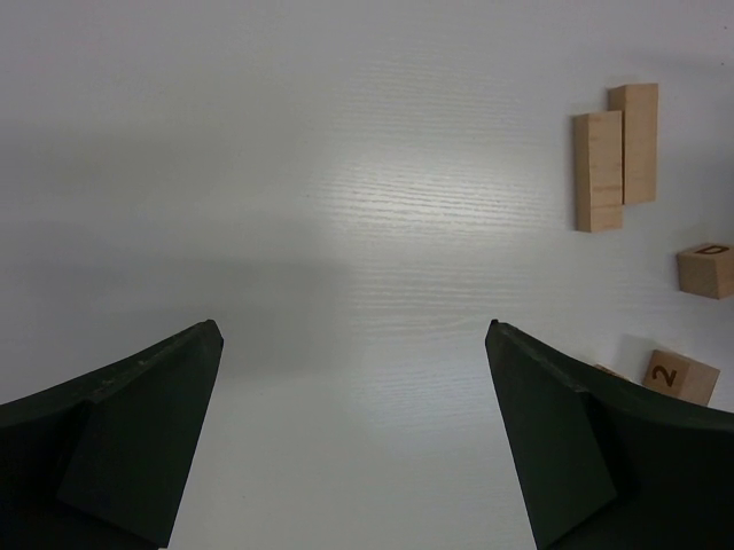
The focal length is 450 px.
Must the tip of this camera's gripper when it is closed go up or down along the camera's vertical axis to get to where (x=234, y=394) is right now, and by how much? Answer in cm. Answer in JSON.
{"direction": "down", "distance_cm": 5.3}

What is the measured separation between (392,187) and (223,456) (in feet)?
0.638

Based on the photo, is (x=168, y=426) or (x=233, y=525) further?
(x=233, y=525)

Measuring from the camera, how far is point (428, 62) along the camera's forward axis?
10.27 inches

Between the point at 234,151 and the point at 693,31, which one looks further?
the point at 693,31

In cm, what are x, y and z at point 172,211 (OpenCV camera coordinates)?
(-10.9, -3.5, 24.5)

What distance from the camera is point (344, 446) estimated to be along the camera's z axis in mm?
291

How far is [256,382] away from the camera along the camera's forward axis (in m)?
0.271

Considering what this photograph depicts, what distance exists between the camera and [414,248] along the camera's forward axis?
0.278 m

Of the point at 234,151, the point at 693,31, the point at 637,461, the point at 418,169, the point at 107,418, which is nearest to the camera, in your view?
the point at 637,461

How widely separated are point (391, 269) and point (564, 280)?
0.404ft

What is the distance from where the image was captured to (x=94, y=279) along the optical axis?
0.794 ft

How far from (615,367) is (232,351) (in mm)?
270

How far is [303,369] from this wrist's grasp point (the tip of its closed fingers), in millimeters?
137

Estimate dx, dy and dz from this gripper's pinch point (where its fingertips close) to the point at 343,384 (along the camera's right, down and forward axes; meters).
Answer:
(-0.011, 0.050, 0.134)

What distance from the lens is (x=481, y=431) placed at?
0.311 m

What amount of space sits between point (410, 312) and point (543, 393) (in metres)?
0.183

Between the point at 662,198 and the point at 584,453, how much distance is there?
29.5 centimetres

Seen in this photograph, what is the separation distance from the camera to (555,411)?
0.095 m

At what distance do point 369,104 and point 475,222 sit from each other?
9.7 centimetres

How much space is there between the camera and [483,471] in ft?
1.042

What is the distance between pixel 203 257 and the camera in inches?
9.94

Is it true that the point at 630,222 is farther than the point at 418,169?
Yes

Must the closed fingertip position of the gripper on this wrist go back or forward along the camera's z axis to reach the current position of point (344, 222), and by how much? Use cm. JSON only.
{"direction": "forward", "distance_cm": 11.7}

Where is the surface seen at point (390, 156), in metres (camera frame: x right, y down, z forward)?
(0.011, -0.070, 0.266)

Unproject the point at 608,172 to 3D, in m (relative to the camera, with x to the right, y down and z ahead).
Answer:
(0.151, -0.066, 0.284)

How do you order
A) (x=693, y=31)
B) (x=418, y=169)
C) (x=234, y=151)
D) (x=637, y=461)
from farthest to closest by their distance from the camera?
(x=693, y=31) > (x=418, y=169) > (x=234, y=151) > (x=637, y=461)
